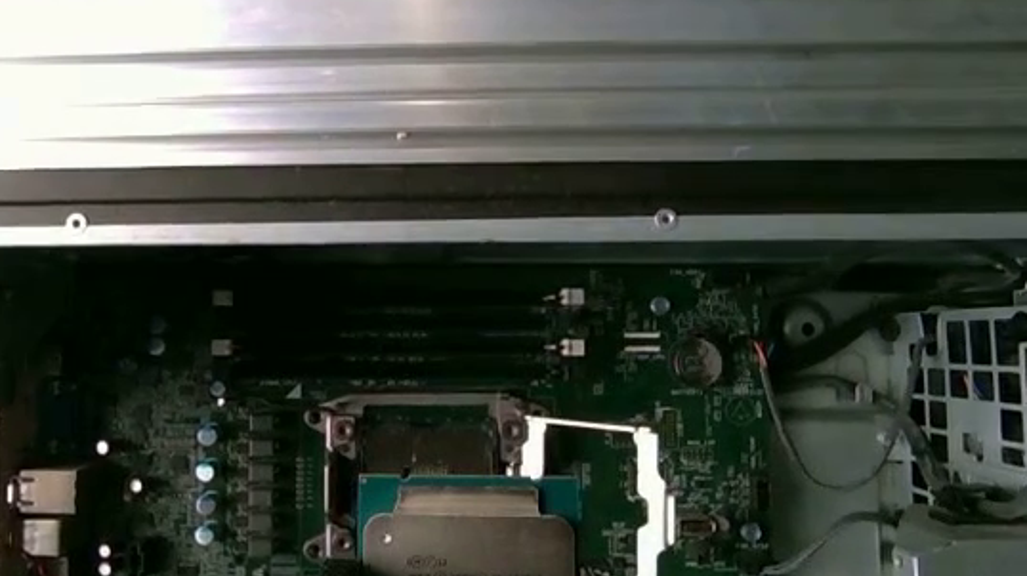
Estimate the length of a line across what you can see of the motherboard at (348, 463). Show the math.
Physical size ≈ 30.0 cm
Edge pixels: (49, 457), (766, 472)
Size in pixels = √((766 − 49)² + (472 − 457)²) = 717 px
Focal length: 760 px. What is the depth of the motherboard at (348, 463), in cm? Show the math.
Depth = focal length × physical size / size in pixels = 760 × 30.0 / 717 = 31.8 cm
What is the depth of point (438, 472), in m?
0.314
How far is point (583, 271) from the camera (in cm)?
32.1
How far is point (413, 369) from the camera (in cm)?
31.9
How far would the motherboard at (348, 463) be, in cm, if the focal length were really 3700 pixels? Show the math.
Depth = focal length × physical size / size in pixels = 3700 × 30.0 / 717 = 154.8 cm
